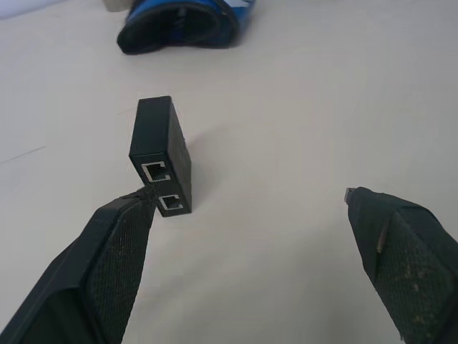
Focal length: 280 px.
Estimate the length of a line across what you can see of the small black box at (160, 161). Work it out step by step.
True span ≈ 7.0 cm
Edges: (141, 99), (177, 214)
Span in the image = √((177 − 141)² + (214 − 99)²) = 121 px
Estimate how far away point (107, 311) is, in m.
0.062
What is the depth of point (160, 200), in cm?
15.6
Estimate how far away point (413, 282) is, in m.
0.064
